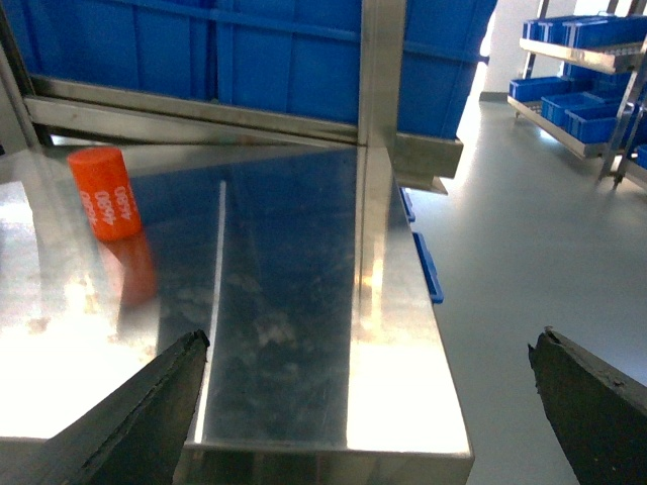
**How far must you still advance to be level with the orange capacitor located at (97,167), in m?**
The orange capacitor located at (97,167): 0.283 metres.

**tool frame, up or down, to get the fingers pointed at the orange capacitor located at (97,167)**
Go down.

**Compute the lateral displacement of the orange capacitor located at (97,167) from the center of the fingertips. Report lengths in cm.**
Close to 22.9 centimetres left.

